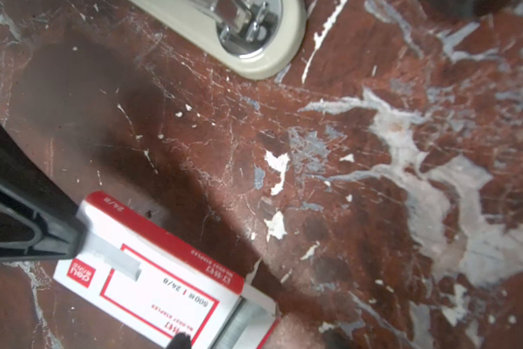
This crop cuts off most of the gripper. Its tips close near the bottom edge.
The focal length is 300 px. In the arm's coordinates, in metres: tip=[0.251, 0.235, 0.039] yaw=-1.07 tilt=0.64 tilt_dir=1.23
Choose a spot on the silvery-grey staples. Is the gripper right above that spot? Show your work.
Silvery-grey staples: pixel (236, 324)
Going straight down, the gripper lands at: (274, 319)
Error right in the picture ≈ -0.013 m
Error up in the picture ≈ -0.002 m
Picture right, in the arm's axes = (cos(yaw), sin(yaw)) = (cos(-1.07), sin(-1.07)) = (0.480, -0.877)
Picture up, in the arm's axes = (-sin(yaw), cos(yaw)) = (0.877, 0.480)
Move = error right × picture right + error up × picture up = -0.013 × (0.480, -0.877) + (-0.002) × (0.877, 0.480) = (-0.008, 0.010) m
Goal = tip + move = (0.251, 0.235) + (-0.008, 0.010) = (0.243, 0.245) m
Length of the move = √((-0.008)² + 0.010²) = 0.013 m
Lined up (within 0.02 m)? 0.013 < 0.02, so yes
